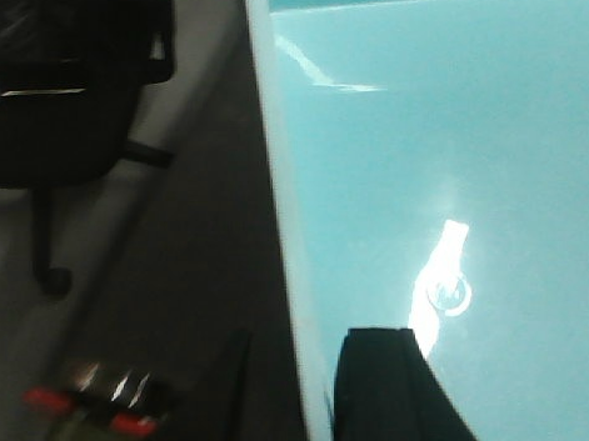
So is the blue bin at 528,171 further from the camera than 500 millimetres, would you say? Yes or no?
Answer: No
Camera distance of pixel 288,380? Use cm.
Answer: 10.5
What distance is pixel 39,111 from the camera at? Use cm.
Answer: 102.5
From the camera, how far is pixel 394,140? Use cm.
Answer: 21.9
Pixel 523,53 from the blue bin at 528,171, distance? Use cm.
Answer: 4.8
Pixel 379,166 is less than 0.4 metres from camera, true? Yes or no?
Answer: Yes
